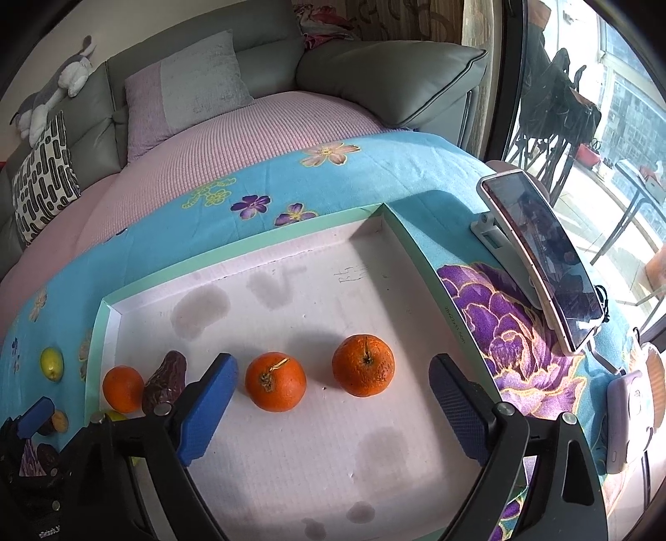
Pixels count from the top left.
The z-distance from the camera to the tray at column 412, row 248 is 17.7 cm.
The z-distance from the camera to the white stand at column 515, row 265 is 18.1 cm.
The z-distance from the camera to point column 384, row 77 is 37.2 cm.
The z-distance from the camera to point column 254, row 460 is 12.6 cm.
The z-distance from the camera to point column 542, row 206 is 16.2 cm.
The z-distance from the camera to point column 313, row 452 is 12.8 cm.
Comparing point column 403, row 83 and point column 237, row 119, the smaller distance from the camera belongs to point column 403, row 83.
